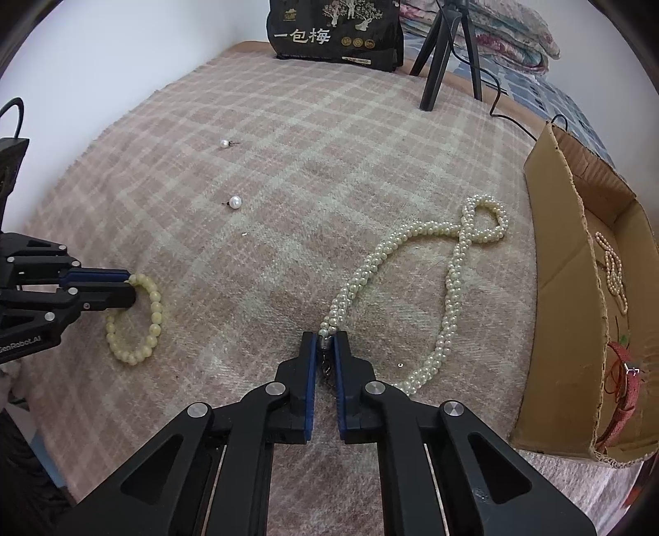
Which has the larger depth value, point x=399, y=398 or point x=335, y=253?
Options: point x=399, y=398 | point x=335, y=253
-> point x=335, y=253
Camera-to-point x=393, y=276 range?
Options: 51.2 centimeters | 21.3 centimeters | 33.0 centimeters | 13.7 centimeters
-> 13.7 centimeters
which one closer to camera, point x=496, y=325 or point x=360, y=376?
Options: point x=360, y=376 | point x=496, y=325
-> point x=360, y=376
